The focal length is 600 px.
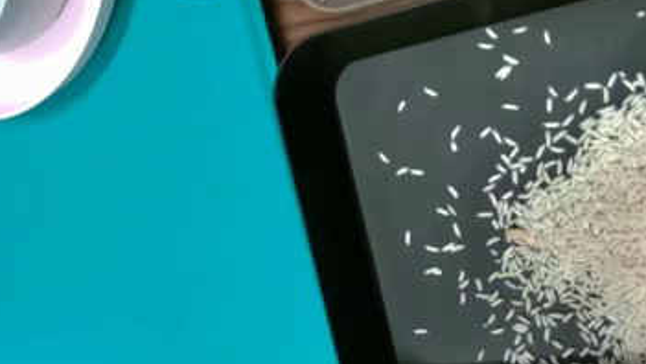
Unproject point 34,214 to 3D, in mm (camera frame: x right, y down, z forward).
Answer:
(-167, 19, 363)

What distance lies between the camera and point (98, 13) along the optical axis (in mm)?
300

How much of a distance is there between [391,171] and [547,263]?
80 millimetres

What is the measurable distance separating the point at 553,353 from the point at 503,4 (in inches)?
5.95

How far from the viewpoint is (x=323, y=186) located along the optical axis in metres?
0.262

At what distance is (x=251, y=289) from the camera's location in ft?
1.025

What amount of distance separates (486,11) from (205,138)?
151mm

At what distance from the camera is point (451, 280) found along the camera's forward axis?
26.8 centimetres

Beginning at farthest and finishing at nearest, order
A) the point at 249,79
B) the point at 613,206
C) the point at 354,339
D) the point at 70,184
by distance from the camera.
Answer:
1. the point at 70,184
2. the point at 249,79
3. the point at 354,339
4. the point at 613,206

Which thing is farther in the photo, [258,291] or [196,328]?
[196,328]

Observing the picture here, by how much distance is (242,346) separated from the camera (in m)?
0.321

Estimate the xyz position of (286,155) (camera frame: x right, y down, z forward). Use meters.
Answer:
(-0.014, -0.011, 0.245)

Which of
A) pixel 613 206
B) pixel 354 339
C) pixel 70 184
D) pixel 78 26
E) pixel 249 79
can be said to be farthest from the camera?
pixel 70 184

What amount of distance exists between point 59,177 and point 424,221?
0.211m

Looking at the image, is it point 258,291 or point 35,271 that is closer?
point 258,291

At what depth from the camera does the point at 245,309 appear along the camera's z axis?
1.036 ft

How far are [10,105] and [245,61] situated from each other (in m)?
0.137

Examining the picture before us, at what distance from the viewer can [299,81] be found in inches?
9.95

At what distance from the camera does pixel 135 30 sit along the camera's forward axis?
1.028 feet

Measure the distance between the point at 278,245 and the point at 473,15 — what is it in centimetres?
14.4

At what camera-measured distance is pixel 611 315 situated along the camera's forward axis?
24.2 centimetres

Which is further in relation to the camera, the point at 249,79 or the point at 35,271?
the point at 35,271

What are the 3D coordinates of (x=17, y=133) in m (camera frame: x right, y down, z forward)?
(-0.172, -0.027, 0.357)
